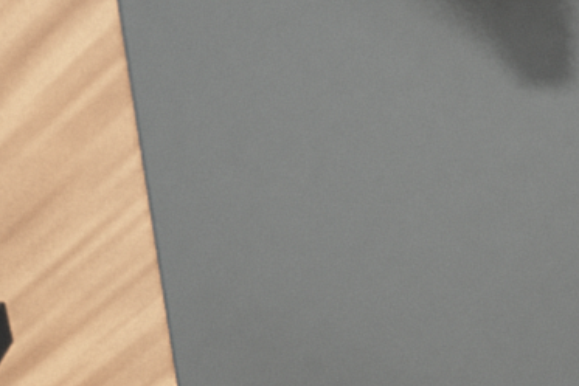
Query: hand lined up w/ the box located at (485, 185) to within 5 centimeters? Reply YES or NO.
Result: YES
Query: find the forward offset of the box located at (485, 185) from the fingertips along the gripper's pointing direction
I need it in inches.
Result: About 1.5 inches
